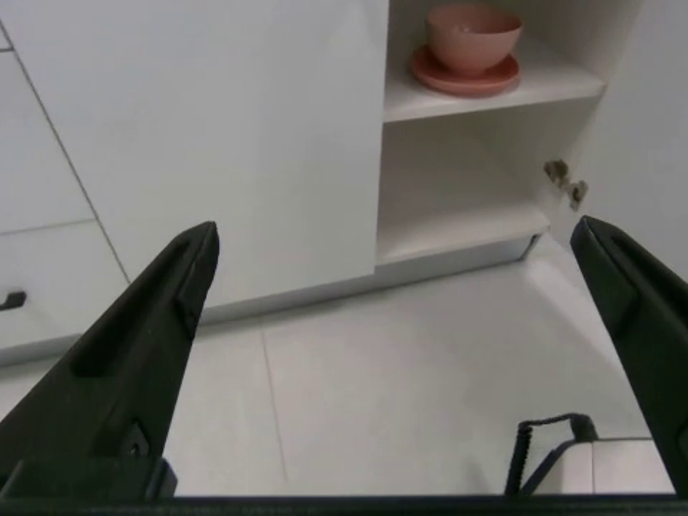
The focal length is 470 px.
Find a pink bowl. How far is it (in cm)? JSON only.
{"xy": [486, 40], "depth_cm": 66.6}
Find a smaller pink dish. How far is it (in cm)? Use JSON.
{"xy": [435, 76], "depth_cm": 69.4}
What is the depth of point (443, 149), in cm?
106.3
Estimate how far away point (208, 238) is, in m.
0.121
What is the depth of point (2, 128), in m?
0.508
